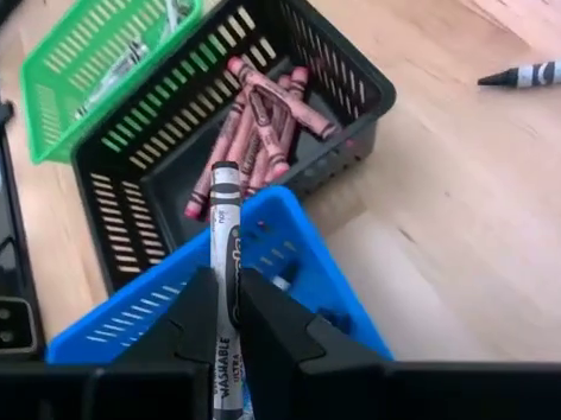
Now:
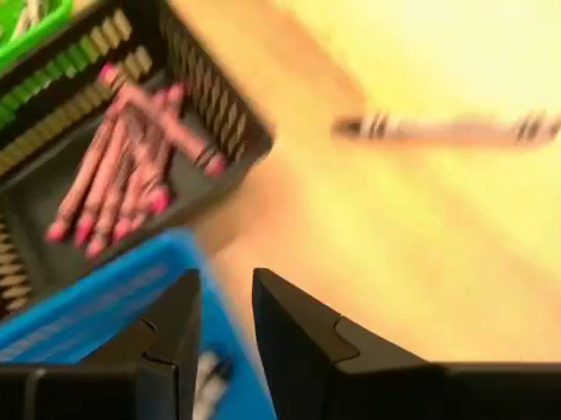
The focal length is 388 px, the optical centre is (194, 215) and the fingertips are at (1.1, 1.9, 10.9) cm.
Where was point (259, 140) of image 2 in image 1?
[377, 101]
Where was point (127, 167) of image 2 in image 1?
[255, 148]
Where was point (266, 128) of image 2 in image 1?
[384, 88]
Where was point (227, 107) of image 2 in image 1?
[346, 77]
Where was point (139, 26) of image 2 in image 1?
[260, 19]
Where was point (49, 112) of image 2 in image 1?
[185, 106]
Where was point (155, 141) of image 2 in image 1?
[280, 121]
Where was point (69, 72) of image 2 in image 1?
[202, 67]
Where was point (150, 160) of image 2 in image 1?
[275, 138]
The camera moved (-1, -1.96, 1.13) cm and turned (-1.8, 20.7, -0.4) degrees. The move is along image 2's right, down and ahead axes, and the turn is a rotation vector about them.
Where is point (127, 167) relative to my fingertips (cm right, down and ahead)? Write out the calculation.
In image 1: (255, 148)
Lens distortion: small
Without the rotation = (255, 148) rotated by (1.8, -20.7, 0.4) degrees = (114, 135)
Parallax in y = 135 - 167 = -32 px
Pixels from centre = 135 - 215 = -80 px
Depth = (focal length × move down - pixels from centre × move ahead) / parallax = (388 × (-1.96) - (-80) × 1.13) / (-32) = (-760.48 - (-90.4)) / (-32) = -670.08 / (-32) = 20.9 cm
Right of the camera = (x - centre x) × depth / focal length = (127 - 194) × 20.9 / 388 = -3.6 cm
Down from the camera = (y - centre y) × depth / focal length = (167 - 215) × 20.9 / 388 = -2.6 cm
From the fingertips = (right, down, depth) - fingertips = (-3.6, -2.6, 20.9) - (1.1, 1.9, 10.9) = (-4.7, -4.5, 10.0) cm
Would the fingertips close on that exact spot? no
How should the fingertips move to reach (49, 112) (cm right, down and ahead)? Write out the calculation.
In image 1: (185, 106)
Lens distortion: small
Without the rotation = (185, 106) rotated by (1.8, -20.7, 0.4) degrees = (37, 83)
Parallax in y = 83 - 112 = -29 px
Pixels from centre = 83 - 215 = -132 px
Depth = (focal length × move down - pixels from centre × move ahead) / parallax = (388 × (-1.96) - (-132) × 1.13) / (-29) = (-760.48 - (-149.16)) / (-29) = -611.32 / (-29) = 21.1 cm
Right of the camera = (x - centre x) × depth / focal length = (49 - 194) × 21.1 / 388 = -7.9 cm
Down from the camera = (y - centre y) × depth / focal length = (112 - 215) × 21.1 / 388 = -5.6 cm
From the fingertips = (right, down, depth) - fingertips = (-7.9, -5.6, 21.1) - (1.1, 1.9, 10.9) = (-9.0, -7.5, 10.2) cm
Would the fingertips close on that exact spot? no
